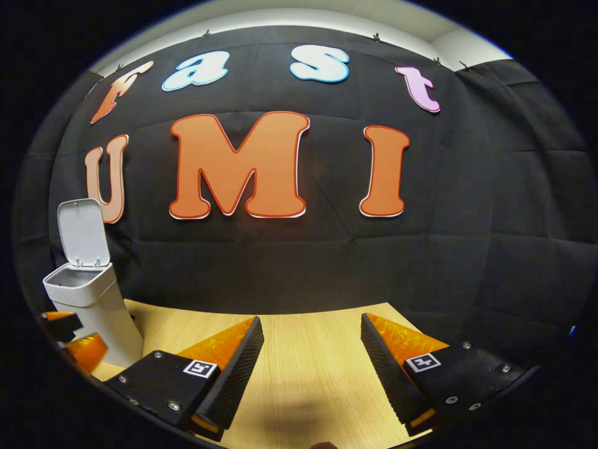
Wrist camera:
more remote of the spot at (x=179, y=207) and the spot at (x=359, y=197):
the spot at (x=359, y=197)
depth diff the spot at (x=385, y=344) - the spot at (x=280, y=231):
-17.4 inches
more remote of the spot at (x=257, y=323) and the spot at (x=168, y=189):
the spot at (x=168, y=189)
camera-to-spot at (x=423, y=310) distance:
25.5 inches
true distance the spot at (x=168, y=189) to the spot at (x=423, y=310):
40.9 inches
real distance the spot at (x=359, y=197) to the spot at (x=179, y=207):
19.6 inches
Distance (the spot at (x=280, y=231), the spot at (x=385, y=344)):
18.0 inches
